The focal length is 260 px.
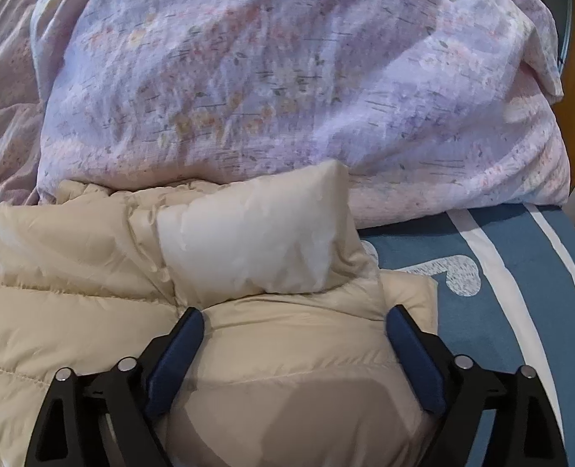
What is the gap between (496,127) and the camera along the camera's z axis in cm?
11.1

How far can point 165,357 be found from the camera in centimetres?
7.2

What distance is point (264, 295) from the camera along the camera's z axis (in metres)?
0.11

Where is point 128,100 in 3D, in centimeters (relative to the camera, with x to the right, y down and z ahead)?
(-8.9, -7.5, 10.9)

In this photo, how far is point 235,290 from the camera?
10.3 cm

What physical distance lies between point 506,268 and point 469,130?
110mm

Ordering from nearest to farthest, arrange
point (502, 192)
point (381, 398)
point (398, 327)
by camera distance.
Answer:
point (381, 398)
point (398, 327)
point (502, 192)

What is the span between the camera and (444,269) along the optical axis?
14.4 centimetres

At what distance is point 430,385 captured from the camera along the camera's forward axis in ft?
0.20

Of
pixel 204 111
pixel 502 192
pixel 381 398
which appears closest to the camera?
pixel 381 398

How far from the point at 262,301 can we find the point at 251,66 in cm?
10.9

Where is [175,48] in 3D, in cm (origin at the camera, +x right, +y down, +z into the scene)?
(-5.5, -9.0, 9.2)

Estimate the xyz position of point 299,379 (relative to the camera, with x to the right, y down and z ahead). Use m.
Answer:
(0.004, 0.049, 0.076)

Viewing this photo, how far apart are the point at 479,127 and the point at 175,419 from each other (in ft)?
0.67

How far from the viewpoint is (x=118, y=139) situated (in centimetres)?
12.5

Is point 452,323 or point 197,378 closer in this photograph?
point 197,378

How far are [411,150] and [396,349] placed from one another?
0.11m

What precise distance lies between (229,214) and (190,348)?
0.05 metres

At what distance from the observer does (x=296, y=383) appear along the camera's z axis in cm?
7.4

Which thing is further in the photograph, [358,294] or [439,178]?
[439,178]

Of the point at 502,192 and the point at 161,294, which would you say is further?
the point at 502,192

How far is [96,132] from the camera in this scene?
0.398ft

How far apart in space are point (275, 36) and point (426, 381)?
0.15 m
